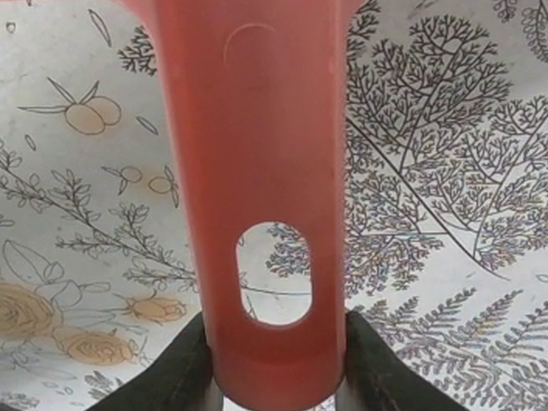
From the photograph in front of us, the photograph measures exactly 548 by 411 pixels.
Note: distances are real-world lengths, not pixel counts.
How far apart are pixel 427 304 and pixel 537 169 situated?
0.074m

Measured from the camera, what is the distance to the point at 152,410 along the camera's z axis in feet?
0.287

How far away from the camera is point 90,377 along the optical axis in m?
0.285

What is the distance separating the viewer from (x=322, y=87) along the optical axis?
95mm

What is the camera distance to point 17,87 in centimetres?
16.7

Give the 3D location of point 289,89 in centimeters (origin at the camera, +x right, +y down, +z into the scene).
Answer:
(0.2, -1.6, 9.5)

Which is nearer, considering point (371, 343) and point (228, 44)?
point (228, 44)

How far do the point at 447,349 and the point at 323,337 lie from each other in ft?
0.579

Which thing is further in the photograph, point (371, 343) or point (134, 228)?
point (134, 228)

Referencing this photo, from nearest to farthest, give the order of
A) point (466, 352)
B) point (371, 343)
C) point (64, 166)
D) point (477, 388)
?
point (371, 343)
point (64, 166)
point (466, 352)
point (477, 388)

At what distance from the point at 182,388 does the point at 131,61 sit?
0.093m

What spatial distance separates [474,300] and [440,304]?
1.3 cm

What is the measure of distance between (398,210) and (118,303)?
106mm

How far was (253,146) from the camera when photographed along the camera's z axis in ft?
0.326

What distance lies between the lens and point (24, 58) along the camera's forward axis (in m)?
0.161

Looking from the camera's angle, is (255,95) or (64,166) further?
(64,166)

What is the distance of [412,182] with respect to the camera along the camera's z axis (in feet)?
0.650

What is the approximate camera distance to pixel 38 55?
160mm

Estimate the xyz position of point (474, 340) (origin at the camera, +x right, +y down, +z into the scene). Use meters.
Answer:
(0.082, 0.056, 0.272)

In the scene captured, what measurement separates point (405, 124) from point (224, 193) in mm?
91

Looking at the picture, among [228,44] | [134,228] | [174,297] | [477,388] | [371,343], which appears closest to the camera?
[228,44]

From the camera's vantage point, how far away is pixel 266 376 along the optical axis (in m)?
0.119

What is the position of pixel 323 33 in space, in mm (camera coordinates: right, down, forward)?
(7, -23, 92)
